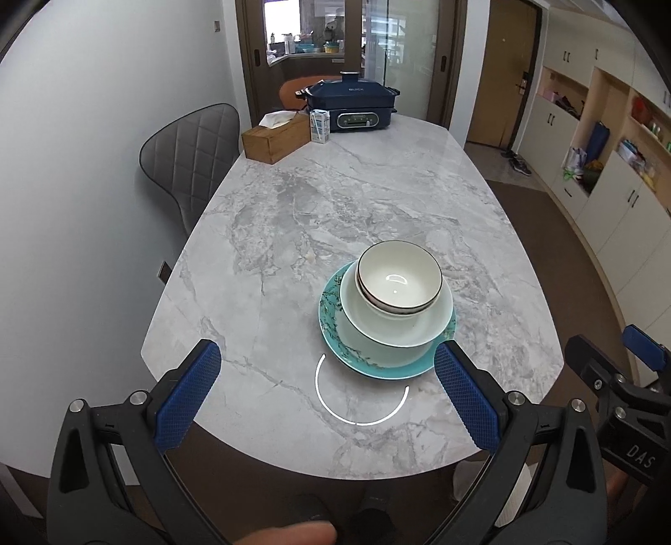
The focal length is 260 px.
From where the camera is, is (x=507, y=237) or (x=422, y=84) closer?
(x=507, y=237)

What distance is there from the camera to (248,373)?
0.359m

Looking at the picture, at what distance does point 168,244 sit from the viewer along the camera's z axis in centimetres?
106.1

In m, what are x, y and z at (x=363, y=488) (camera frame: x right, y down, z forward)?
(0.145, 0.892, 0.769)

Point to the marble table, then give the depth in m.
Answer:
(336,201), 0.611 m

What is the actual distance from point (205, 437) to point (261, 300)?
3.174 ft

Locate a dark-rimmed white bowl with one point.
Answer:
(398,279)

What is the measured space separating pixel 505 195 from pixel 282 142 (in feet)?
8.124

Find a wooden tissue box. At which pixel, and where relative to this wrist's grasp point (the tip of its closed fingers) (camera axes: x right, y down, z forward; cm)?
(275, 136), offset (-15.4, -42.2, 54.5)

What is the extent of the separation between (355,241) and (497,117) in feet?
11.365

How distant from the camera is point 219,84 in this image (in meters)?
1.286

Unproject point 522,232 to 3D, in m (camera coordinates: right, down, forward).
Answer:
(1.708, -0.324, 1.797)

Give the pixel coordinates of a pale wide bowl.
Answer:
(377, 327)

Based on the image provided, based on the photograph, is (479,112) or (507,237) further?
(479,112)

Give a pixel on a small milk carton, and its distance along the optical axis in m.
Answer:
(319, 126), 0.764 m

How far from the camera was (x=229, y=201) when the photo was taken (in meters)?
0.615

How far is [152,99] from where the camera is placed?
72.0 cm

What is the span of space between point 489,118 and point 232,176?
3397 millimetres

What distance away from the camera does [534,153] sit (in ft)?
7.353

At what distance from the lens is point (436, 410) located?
0.325m

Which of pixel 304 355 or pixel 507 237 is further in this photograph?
pixel 507 237

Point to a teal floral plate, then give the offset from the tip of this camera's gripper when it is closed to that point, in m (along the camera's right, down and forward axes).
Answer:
[331,331], offset (0.006, 0.060, 0.256)

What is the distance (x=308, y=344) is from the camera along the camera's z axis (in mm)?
394
